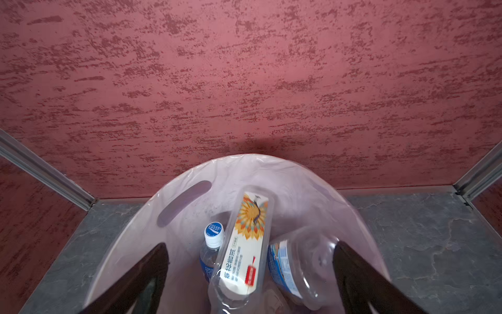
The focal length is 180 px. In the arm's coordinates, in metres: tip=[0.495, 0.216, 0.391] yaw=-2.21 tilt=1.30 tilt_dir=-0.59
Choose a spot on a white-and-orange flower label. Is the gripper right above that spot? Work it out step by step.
White-and-orange flower label: pixel (247, 222)
Where the gripper would land: below the image
Error right in the image ≈ -0.023 m
Error up in the image ≈ 0.085 m
Image right, in the arm's axes = (cos(yaw), sin(yaw)) = (cos(-2.21), sin(-2.21)) = (-0.597, -0.803)
Image up, in the arm's axes = (-sin(yaw), cos(yaw)) = (0.803, -0.597)
Move = error right × image right + error up × image up = -0.023 × (-0.597, -0.803) + 0.085 × (0.803, -0.597) = (0.082, -0.032) m
New position = tip + move = (0.495, 0.216) + (0.082, -0.032) = (0.577, 0.184) m
Length of the move = √(0.082² + (-0.032)²) = 0.088 m
Lined up (within 0.02 m)? 0.088 ≥ 0.02, so no
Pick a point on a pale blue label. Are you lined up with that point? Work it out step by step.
Pale blue label: pixel (286, 267)
Where the gripper would land: below the image
Error right in the image ≈ 0.023 m
Error up in the image ≈ 0.033 m
Image right, in the arm's axes = (cos(yaw), sin(yaw)) = (cos(-2.21), sin(-2.21)) = (-0.597, -0.803)
Image up, in the arm's axes = (-sin(yaw), cos(yaw)) = (0.803, -0.597)
Move = error right × image right + error up × image up = 0.023 × (-0.597, -0.803) + 0.033 × (0.803, -0.597) = (0.013, -0.038) m
New position = tip + move = (0.495, 0.216) + (0.013, -0.038) = (0.508, 0.178) m
Length of the move = √(0.013² + (-0.038)²) = 0.040 m
Lined up (within 0.02 m)? 0.040 ≥ 0.02, so no
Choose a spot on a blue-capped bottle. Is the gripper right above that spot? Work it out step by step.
Blue-capped bottle: pixel (213, 239)
Where the gripper would land: below the image
Error right in the image ≈ -0.077 m
Error up in the image ≈ 0.076 m
Image right, in the arm's axes = (cos(yaw), sin(yaw)) = (cos(-2.21), sin(-2.21)) = (-0.597, -0.803)
Image up, in the arm's axes = (-sin(yaw), cos(yaw)) = (0.803, -0.597)
Move = error right × image right + error up × image up = -0.077 × (-0.597, -0.803) + 0.076 × (0.803, -0.597) = (0.107, 0.016) m
New position = tip + move = (0.495, 0.216) + (0.107, 0.016) = (0.602, 0.232) m
Length of the move = √(0.107² + 0.016²) = 0.108 m
Lined up (within 0.02 m)? 0.108 ≥ 0.02, so no
